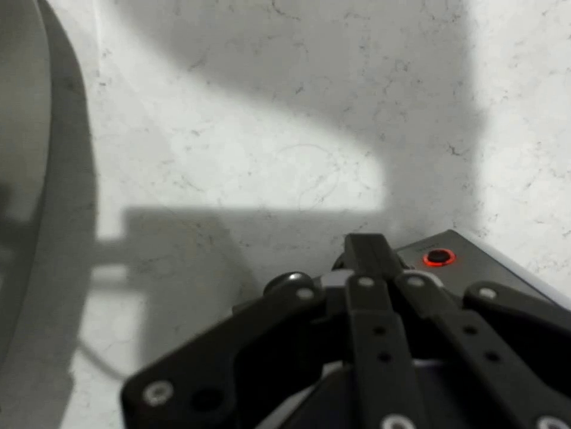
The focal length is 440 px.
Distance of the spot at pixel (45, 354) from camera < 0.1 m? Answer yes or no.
No
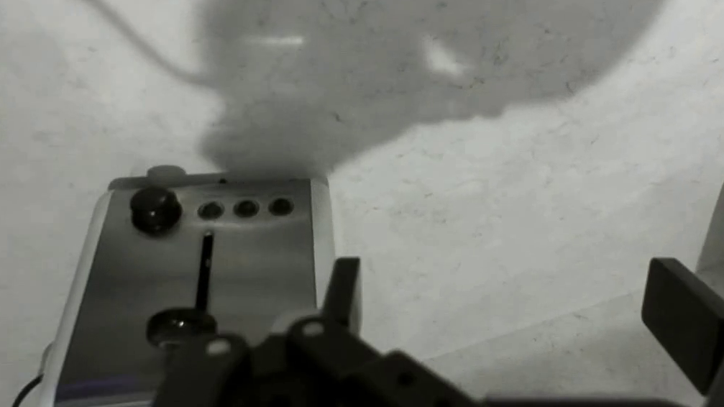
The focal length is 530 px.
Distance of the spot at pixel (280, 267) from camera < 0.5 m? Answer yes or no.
Yes
